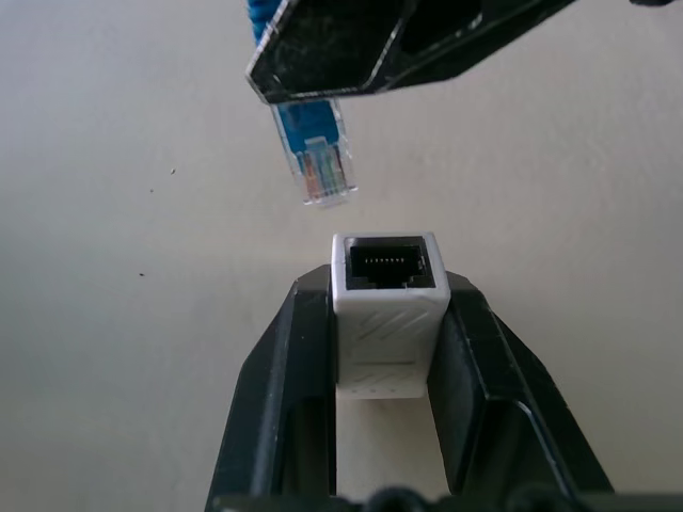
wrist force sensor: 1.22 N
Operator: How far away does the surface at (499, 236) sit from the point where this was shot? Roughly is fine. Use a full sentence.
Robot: The surface at (499, 236) lies at roughly 13 cm from the camera.
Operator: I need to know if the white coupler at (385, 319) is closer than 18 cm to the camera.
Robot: Yes
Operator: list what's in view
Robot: A blue network cable with a clear plug, a white coupler, black gripper fingers and a plain pale surface.
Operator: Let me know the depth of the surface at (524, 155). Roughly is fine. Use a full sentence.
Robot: The surface at (524, 155) sits 14 cm from the camera.
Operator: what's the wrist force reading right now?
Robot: 1.22 N
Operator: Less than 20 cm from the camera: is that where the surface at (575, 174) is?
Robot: Yes
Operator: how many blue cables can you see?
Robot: There's one blue cable.
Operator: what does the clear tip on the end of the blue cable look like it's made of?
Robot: clear plastic
